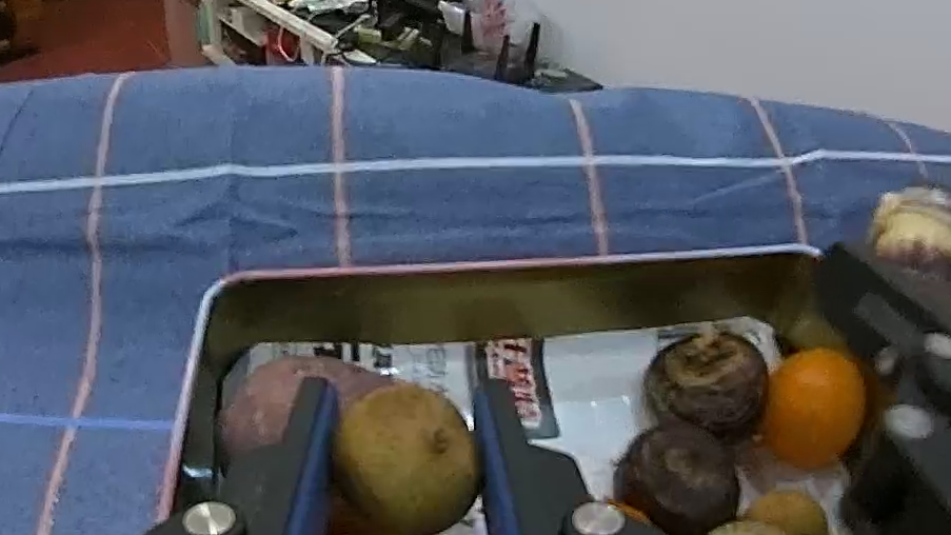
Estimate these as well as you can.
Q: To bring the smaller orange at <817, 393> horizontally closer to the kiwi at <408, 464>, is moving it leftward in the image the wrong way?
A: no
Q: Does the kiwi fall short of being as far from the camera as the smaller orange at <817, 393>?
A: yes
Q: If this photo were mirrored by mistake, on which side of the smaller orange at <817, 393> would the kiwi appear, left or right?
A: right
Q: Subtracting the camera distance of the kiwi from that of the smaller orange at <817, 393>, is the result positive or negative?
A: positive
